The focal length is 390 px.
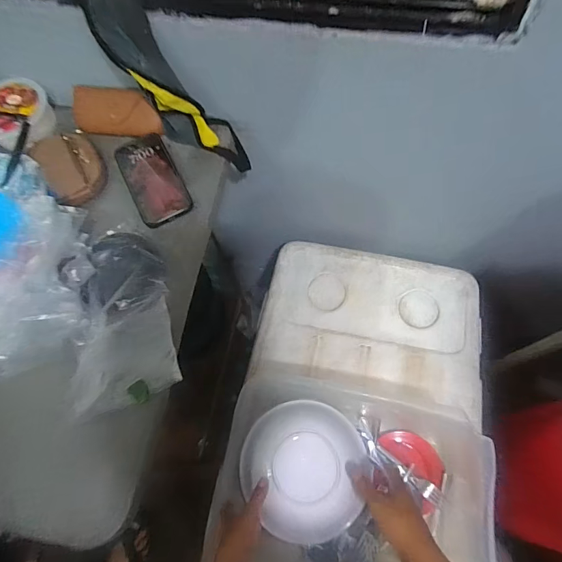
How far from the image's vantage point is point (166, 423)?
3.499ft

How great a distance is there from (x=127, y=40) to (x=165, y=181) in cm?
18.0

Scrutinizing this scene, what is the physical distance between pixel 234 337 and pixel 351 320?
0.449 meters

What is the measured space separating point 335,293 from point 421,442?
334 millimetres

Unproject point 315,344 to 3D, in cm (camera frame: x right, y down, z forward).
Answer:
(7.2, 13.3, 81.5)

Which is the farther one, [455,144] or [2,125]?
[455,144]

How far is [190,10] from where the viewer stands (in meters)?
0.497

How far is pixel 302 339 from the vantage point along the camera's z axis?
0.819 meters

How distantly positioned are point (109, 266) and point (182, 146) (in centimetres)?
22.2

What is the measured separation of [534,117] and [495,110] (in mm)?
69

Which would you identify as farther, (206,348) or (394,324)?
(206,348)

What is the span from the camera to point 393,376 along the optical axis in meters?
0.774

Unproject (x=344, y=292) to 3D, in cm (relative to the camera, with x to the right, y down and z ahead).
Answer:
(13.9, 2.5, 85.9)

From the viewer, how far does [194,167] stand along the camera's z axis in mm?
586

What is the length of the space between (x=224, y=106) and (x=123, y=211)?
0.229 m

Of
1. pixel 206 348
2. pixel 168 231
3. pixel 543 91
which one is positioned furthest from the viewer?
pixel 206 348

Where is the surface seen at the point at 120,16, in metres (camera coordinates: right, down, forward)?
(-0.201, -0.331, 0.488)

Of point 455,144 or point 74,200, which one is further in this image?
point 455,144

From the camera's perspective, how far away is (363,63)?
0.670 meters

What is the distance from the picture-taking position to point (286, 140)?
0.722m

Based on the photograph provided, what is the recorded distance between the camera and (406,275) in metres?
0.854

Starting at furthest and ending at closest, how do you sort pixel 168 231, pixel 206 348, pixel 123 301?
pixel 206 348, pixel 168 231, pixel 123 301

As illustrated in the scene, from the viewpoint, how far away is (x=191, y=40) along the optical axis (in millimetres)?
519
